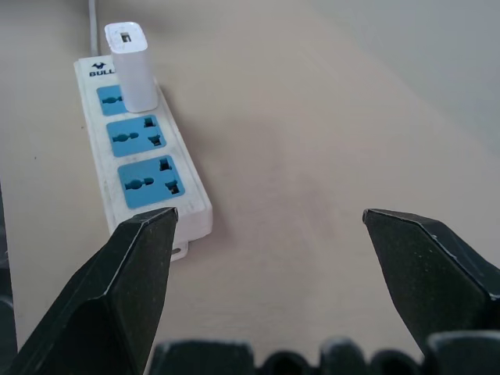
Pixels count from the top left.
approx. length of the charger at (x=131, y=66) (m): 0.061
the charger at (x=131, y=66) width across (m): 0.023
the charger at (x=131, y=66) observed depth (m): 0.205
